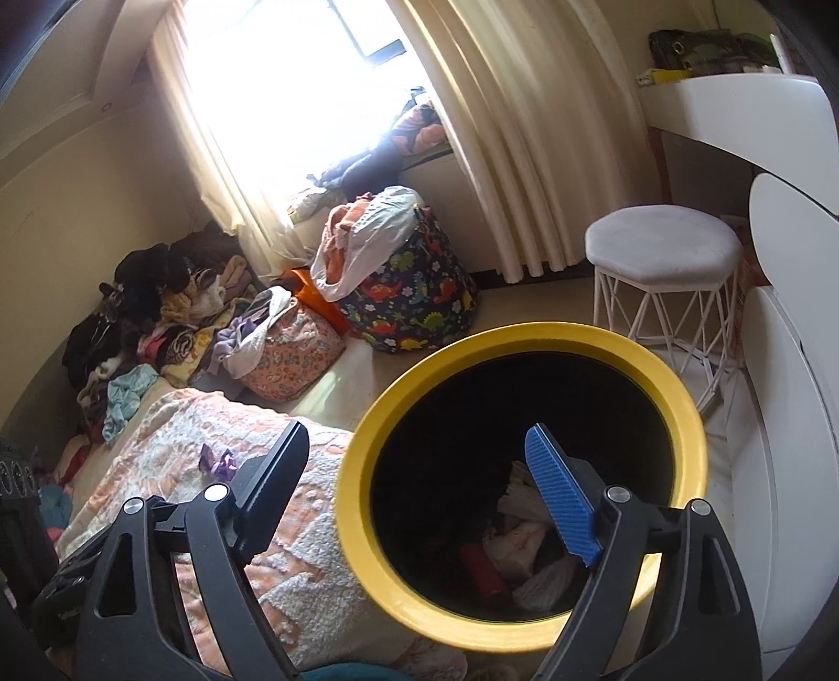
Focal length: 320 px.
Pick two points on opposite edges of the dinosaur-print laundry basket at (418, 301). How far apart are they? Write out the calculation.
Actual span ≈ 49.5 cm
Opposite edges: (376, 349), (453, 254)
Span in pixels = √((453 - 376)² + (349 - 254)²) = 122 px
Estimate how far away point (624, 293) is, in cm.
100.2
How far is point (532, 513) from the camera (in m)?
0.309
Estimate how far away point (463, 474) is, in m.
0.341
